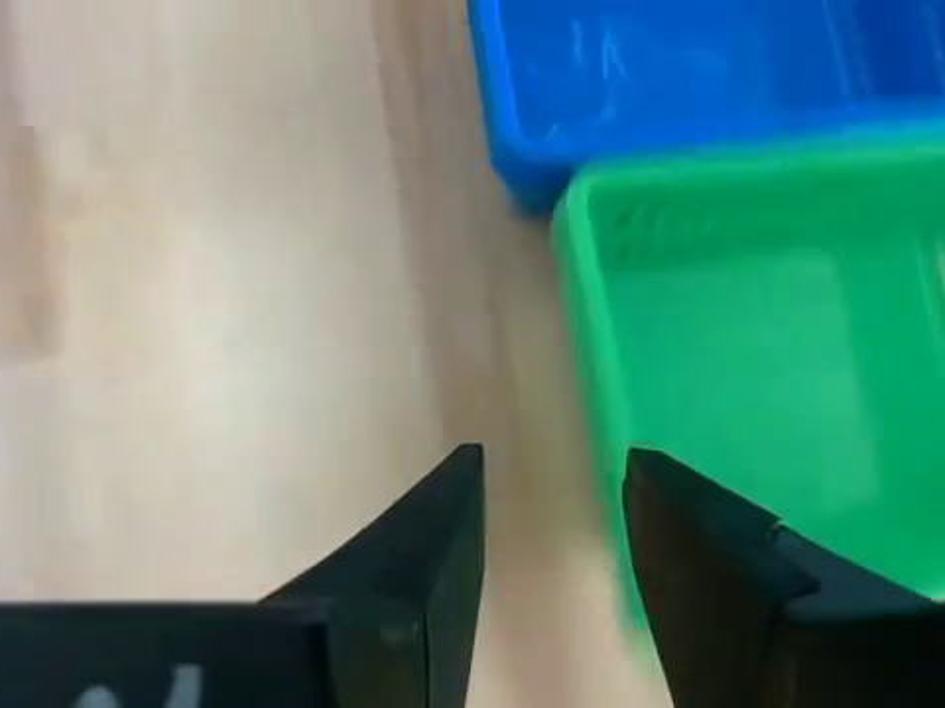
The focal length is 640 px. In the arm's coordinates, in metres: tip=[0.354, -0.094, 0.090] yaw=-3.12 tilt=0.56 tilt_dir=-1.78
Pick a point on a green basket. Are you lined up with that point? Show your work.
Green basket: pixel (853, 315)
Where the gripper would land: (494, 470)
Gap right in the picture ≈ 0.123 m
Gap up in the picture ≈ 0.052 m
Picture right, in the arm's axes = (cos(yaw), sin(yaw)) = (cos(-3.12), sin(-3.12)) = (-1.000, -0.022)
Picture up, in the arm's axes = (-sin(yaw), cos(yaw)) = (0.022, -1.000)
Move = gap right × picture right + gap up × picture up = 0.123 × (-1.000, -0.022) + 0.052 × (0.022, -1.000) = (-0.122, -0.055) m
Goal = tip + move = (0.354, -0.094) + (-0.122, -0.055) = (0.232, -0.149) m
Distance to move = √((-0.122)² + (-0.055)²) = 0.134 m
Lined up (within 0.02 m)? 0.134 ≥ 0.02, so no
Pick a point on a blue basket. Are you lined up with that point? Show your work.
Blue basket: pixel (617, 77)
Where the gripper would land: (494, 470)
Gap right in the picture ≈ 0.041 m
Gap up in the picture ≈ 0.134 m
Picture right, in the arm's axes = (cos(yaw), sin(yaw)) = (cos(-3.12), sin(-3.12)) = (-1.000, -0.022)
Picture up, in the arm's axes = (-sin(yaw), cos(yaw)) = (0.022, -1.000)
Move = gap right × picture right + gap up × picture up = 0.041 × (-1.000, -0.022) + 0.134 × (0.022, -1.000) = (-0.038, -0.135) m
Goal = tip + move = (0.354, -0.094) + (-0.038, -0.135) = (0.316, -0.229) m
Distance to move = √((-0.038)² + (-0.135)²) = 0.140 m
Lined up (within 0.02 m)? 0.140 ≥ 0.02, so no
